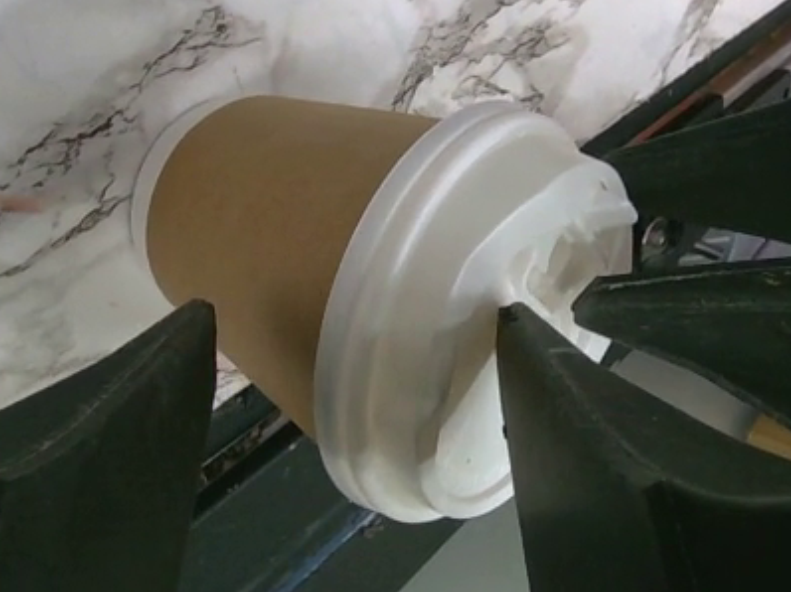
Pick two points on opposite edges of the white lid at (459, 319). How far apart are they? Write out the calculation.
Physical size ≈ 8.0 cm
Edges: (348, 493), (571, 144)
Apparent size = √((571 - 348)² + (493 - 144)²) = 414 px
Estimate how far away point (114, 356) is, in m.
0.112
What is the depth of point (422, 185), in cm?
13.4
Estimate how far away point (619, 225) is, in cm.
16.9
